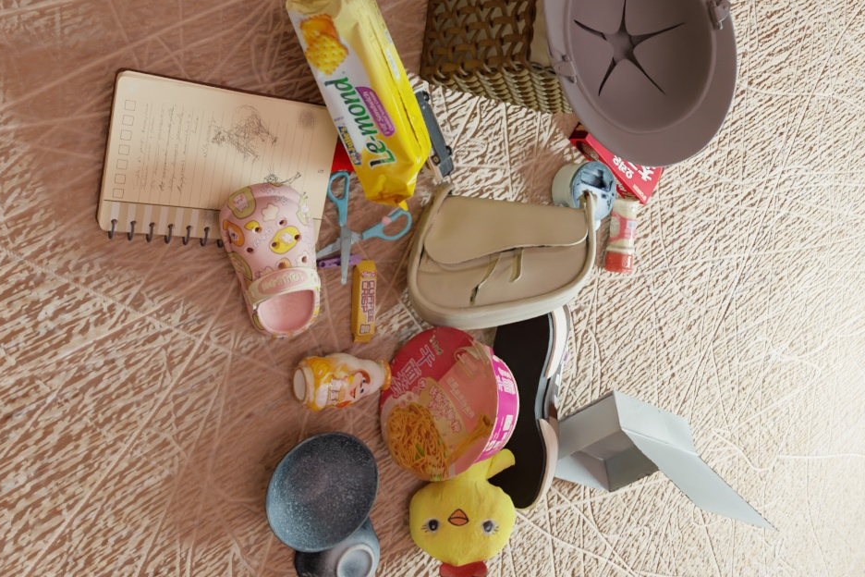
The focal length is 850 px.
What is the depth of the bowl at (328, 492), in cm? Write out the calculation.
Edge pixels: (322, 433), (322, 551)
Physical size parallel to the image plane ≈ 13.5 cm
Size in the image = 551 − 433 = 118 px
Distance = focal length × physical size / size in the image = 850 × 13.5 / 118 = 97.2 cm
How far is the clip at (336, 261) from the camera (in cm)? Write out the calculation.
Edge pixels: (316, 262), (361, 258)
Physical size parallel to the image plane ≈ 5.2 cm
Size in the image = √((361 − 316)² + (262 − 258)²) = 45 px
Distance = focal length × physical size / size in the image = 850 × 5.2 / 45 = 98.2 cm
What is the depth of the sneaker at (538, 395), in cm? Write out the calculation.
Edge pixels: (539, 316), (518, 510)
Physical size parallel to the image plane ≈ 26.2 cm
Size in the image = √((539 − 518)² + (510 − 316)²) = 195 px
Distance = focal length × physical size / size in the image = 850 × 26.2 / 195 = 114.2 cm
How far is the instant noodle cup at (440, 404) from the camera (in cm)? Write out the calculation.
Edge pixels: (444, 327), (444, 480)
Physical size parallel to the image plane ≈ 18.5 cm
Size in the image = 480 − 327 = 153 px
Distance = focal length × physical size / size in the image = 850 × 18.5 / 153 = 102.8 cm
